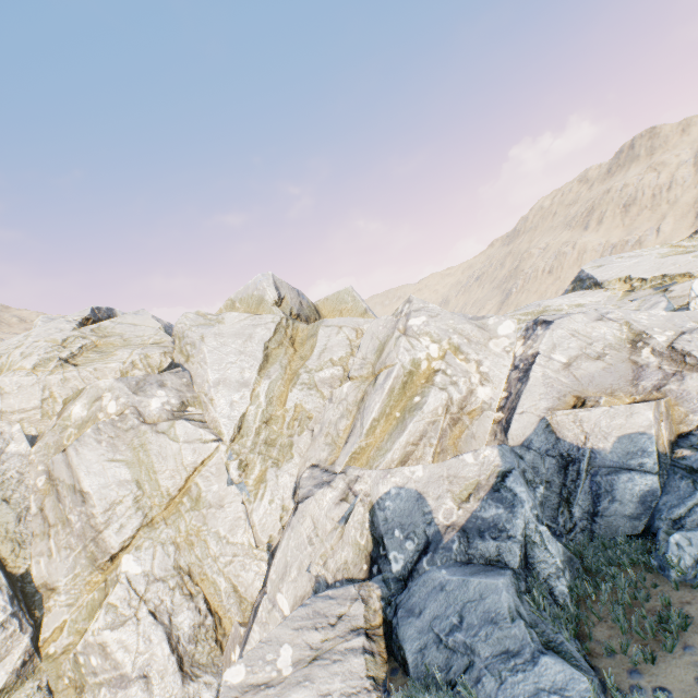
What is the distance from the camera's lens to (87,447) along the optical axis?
15.2 m

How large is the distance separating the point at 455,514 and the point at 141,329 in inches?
864

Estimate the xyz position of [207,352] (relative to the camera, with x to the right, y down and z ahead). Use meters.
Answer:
(-7.11, 0.19, 17.58)

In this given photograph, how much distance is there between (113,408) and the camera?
54.4ft

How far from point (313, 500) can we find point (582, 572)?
738cm

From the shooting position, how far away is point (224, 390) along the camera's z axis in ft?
53.2

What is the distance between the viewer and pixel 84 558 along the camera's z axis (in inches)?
559

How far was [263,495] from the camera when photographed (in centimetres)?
1373

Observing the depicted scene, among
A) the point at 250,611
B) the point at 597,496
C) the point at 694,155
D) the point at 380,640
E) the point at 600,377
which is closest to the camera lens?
the point at 380,640

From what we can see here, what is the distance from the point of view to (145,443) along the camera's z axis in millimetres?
15430

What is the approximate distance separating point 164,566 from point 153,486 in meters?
3.08

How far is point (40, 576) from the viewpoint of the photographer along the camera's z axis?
47.1 feet

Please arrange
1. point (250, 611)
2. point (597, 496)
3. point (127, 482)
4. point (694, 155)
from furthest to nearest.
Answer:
point (694, 155) > point (127, 482) > point (250, 611) > point (597, 496)

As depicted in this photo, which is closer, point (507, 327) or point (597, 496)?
point (597, 496)

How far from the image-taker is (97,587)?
1371 cm

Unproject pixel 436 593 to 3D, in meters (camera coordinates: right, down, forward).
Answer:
(1.76, 4.90, 6.99)

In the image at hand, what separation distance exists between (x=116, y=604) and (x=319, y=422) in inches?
381

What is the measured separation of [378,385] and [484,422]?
382 cm

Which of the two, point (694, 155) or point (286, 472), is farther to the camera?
point (694, 155)

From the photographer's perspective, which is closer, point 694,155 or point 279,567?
point 279,567

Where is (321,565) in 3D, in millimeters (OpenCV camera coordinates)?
(-809, 6295, 10148)

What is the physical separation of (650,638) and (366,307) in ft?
67.4

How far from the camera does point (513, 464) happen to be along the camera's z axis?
8.54 meters
